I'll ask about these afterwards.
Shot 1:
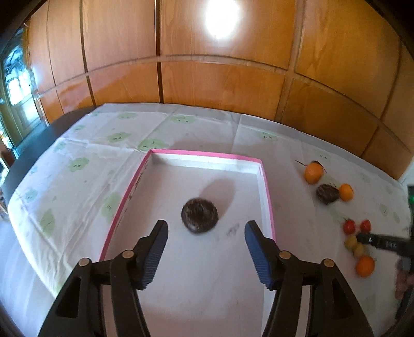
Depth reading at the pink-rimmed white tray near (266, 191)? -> around 20.1cm
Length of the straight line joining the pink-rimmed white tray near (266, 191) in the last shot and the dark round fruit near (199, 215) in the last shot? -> around 9.4cm
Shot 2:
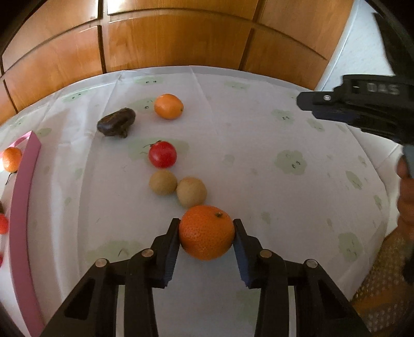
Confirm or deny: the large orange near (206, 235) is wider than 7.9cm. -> no
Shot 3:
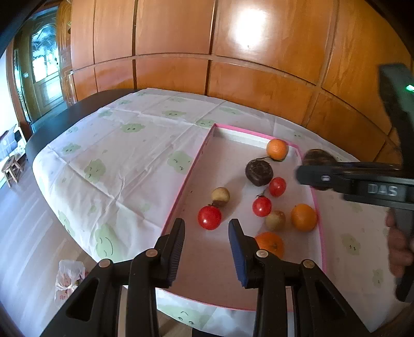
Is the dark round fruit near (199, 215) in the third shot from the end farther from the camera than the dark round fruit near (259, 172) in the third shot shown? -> no
